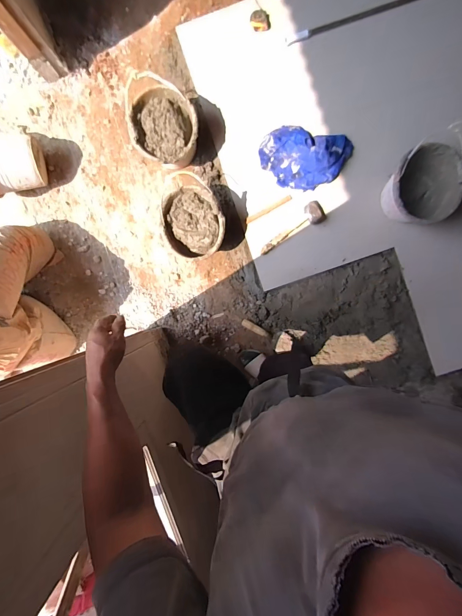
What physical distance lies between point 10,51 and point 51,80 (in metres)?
0.17

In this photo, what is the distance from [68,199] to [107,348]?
117.3 centimetres

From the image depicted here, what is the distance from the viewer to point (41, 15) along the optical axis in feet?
4.12

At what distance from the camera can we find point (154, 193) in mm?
1349

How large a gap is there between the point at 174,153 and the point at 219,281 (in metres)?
0.55

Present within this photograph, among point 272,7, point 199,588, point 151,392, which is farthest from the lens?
point 272,7

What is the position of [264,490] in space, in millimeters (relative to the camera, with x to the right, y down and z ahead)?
(32, 179, 289)

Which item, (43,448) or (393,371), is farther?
(393,371)

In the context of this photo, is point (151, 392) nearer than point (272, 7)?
Yes

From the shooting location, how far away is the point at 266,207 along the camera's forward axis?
1.34 m

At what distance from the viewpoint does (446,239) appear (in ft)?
4.46

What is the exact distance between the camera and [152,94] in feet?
3.84

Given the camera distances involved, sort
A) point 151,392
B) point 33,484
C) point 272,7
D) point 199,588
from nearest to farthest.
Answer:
point 199,588 → point 33,484 → point 151,392 → point 272,7

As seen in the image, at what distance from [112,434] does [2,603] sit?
0.21 m

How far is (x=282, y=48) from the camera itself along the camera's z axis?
127.1cm

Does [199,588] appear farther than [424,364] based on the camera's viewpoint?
No

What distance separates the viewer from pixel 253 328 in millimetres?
1314

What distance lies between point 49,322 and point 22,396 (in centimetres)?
87.6

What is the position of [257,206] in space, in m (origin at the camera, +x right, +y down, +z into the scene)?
(0.119, -0.454, 1.337)

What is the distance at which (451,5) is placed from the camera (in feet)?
4.40

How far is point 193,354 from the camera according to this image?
27.54 inches

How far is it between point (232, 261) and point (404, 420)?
1.15 m

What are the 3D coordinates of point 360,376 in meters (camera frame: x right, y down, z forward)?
(0.572, 0.304, 1.316)
